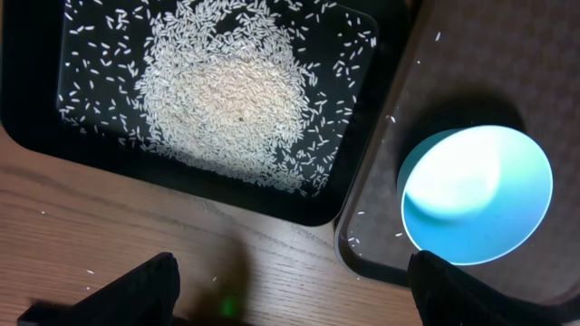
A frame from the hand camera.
1. Is the point at [315, 182] less than 14 centimetres out from the lens?
nope
2. Has the point at [333, 71] got more than 10 centimetres of space between it and the camera?
yep
3. Is the point at [234, 276] in front of the point at [408, 229], as seen from the camera?
nope
4. Tell me if the point at [112, 75] is nearer to the camera than 50 centimetres.
yep
5. Is the point at [383, 116] less than 53 centimetres from the camera?
yep
6. Could you estimate how far the point at [185, 184] is from the camera? Give it in centimeters.
24.9 centimetres, roughly.
